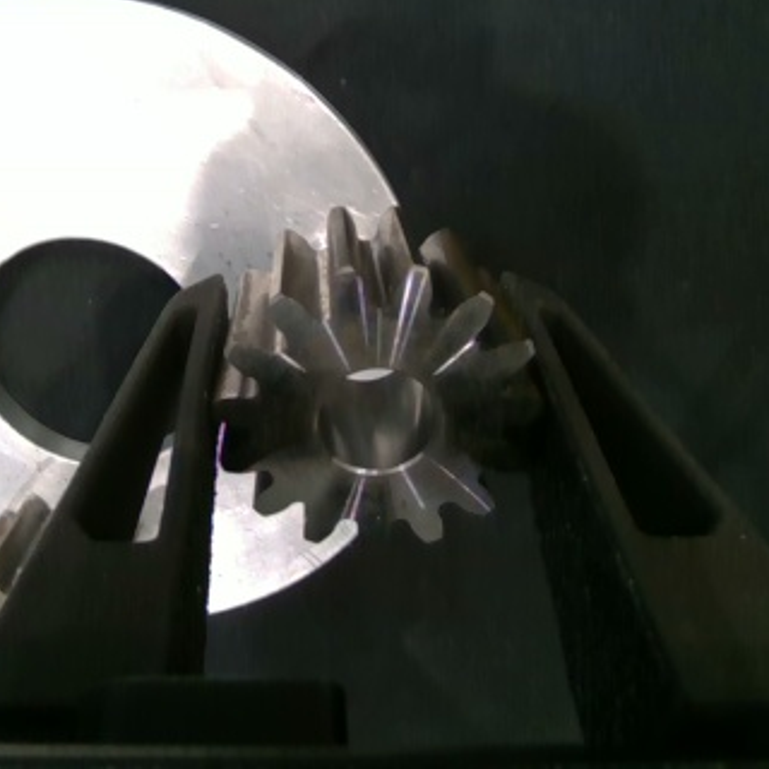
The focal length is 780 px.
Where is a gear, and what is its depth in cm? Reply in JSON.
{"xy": [364, 383], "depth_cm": 9.6}
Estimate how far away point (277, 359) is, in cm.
9.6
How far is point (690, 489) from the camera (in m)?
0.082
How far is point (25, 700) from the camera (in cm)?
6.4
